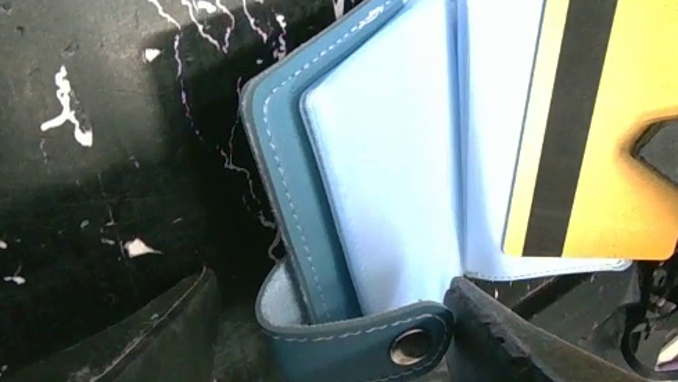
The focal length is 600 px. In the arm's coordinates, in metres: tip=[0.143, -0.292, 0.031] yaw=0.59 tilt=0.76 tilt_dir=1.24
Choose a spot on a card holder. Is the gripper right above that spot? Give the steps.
Card holder: pixel (380, 111)
Going straight down, the gripper lands at: (324, 286)
Gap right in the image ≈ 0.015 m
Gap up in the image ≈ 0.042 m
Image right, in the arm's axes = (cos(yaw), sin(yaw)) = (cos(0.59), sin(0.59)) = (0.831, 0.556)
Image up, in the arm's axes = (-sin(yaw), cos(yaw)) = (-0.556, 0.831)
Move = gap right × image right + gap up × image up = 0.015 × (0.831, 0.556) + 0.042 × (-0.556, 0.831) = (-0.011, 0.043) m
New position = tip + move = (0.143, -0.292) + (-0.011, 0.043) = (0.132, -0.249) m
Length of the move = √((-0.011)² + 0.043²) = 0.044 m
Lined up (within 0.02 m)? 0.044 ≥ 0.02, so no
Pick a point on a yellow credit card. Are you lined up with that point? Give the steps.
Yellow credit card: pixel (641, 22)
Going straight down, the gripper lands at: (324, 286)
Gap right in the image ≈ 0.086 m
Gap up in the image ≈ 0.059 m
Image right, in the arm's axes = (cos(yaw), sin(yaw)) = (cos(0.59), sin(0.59)) = (0.831, 0.556)
Image up, in the arm's axes = (-sin(yaw), cos(yaw)) = (-0.556, 0.831)
Move = gap right × image right + gap up × image up = 0.086 × (0.831, 0.556) + 0.059 × (-0.556, 0.831) = (0.039, 0.097) m
New position = tip + move = (0.143, -0.292) + (0.039, 0.097) = (0.182, -0.195) m
Length of the move = √(0.039² + 0.097²) = 0.105 m
Lined up (within 0.02 m)? 0.105 ≥ 0.02, so no
